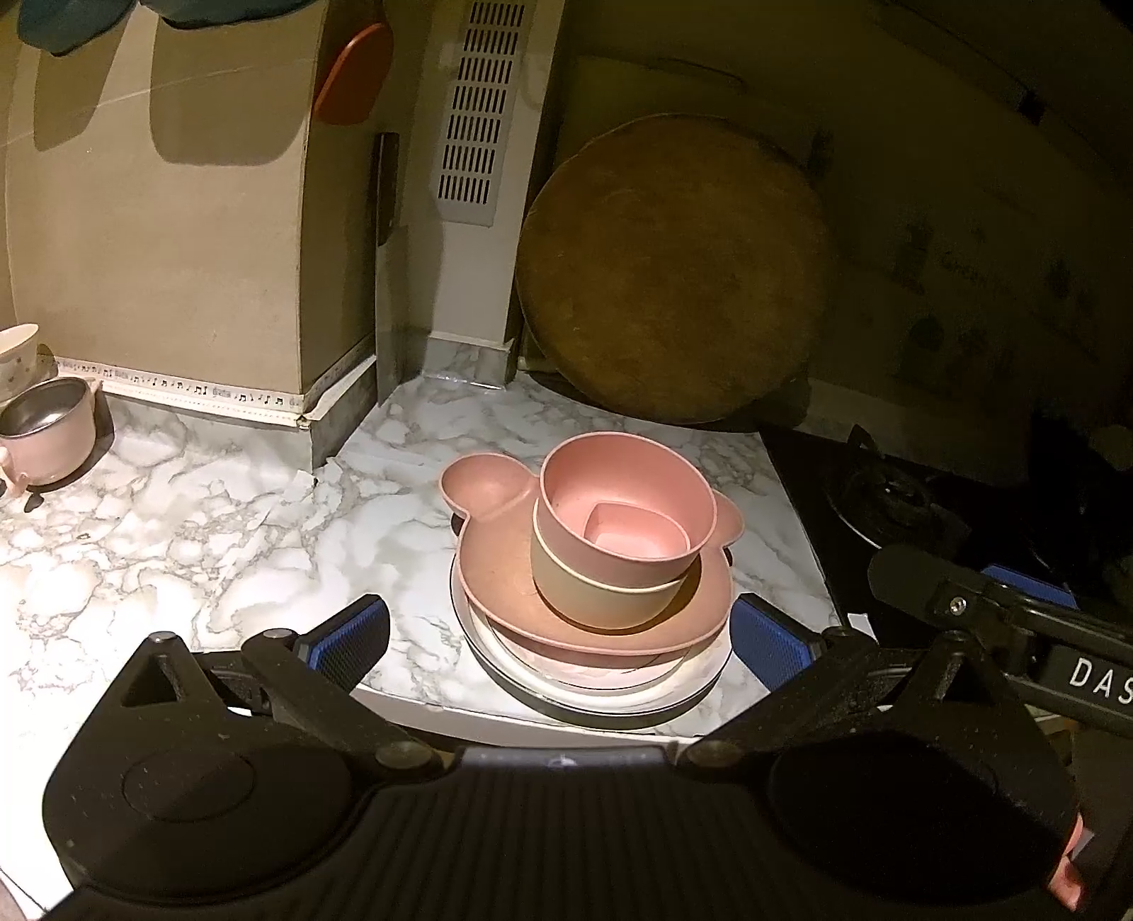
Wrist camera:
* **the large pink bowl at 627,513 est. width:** 113 millimeters
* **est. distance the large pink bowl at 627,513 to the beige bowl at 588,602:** 73 millimeters
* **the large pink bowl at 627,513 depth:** 362 millimeters
